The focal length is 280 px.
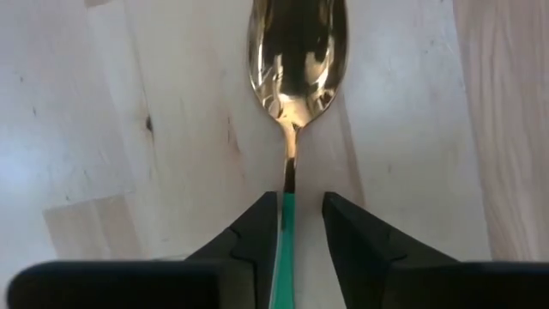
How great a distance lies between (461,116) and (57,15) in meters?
0.140

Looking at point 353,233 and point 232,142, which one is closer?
point 353,233

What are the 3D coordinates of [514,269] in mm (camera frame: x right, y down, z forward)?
(31, 15, 36)

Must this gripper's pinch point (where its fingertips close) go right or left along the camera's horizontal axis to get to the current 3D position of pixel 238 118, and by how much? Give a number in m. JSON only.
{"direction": "left", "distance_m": 0.022}

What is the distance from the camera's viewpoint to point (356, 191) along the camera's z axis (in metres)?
0.098

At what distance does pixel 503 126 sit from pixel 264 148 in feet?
0.259

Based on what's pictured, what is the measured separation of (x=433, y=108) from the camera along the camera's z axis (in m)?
0.092

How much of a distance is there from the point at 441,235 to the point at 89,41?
14.1 centimetres

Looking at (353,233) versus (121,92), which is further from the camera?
(121,92)

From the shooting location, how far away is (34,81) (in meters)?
0.100

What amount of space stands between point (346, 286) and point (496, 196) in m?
0.061

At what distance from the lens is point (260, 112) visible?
0.097m

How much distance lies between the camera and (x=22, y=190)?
10.8 centimetres

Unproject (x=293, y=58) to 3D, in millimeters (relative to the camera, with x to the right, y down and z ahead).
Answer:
(7, -31, 91)

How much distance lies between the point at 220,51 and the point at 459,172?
9.1 cm

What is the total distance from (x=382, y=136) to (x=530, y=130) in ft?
0.155

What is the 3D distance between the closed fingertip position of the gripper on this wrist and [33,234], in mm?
107

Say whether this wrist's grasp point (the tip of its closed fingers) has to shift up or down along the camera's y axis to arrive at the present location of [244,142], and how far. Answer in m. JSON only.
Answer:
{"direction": "up", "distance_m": 0.023}

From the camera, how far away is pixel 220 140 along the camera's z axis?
99 millimetres

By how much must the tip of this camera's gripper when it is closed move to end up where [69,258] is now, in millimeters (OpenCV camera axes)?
(-92, 23, 3)

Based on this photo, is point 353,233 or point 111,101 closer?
point 353,233

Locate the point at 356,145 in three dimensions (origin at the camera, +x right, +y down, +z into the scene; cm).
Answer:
(2.8, -0.3, 9.6)

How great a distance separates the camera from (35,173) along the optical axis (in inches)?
4.19

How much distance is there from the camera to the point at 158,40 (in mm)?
95

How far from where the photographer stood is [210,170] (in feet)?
0.331
